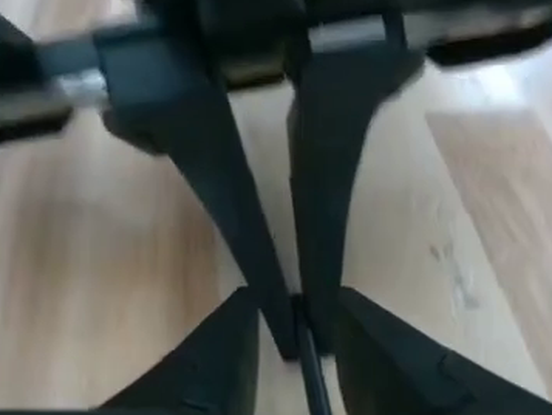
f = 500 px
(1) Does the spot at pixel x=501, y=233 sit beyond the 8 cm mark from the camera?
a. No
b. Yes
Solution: b.
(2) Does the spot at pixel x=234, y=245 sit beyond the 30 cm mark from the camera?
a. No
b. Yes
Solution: a.
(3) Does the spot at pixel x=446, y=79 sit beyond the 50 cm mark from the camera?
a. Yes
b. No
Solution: b.
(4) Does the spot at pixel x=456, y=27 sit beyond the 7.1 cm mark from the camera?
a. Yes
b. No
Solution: a.
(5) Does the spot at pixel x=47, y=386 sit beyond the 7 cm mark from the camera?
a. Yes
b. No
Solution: a.
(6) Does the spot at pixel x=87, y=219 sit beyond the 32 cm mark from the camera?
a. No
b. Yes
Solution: a.
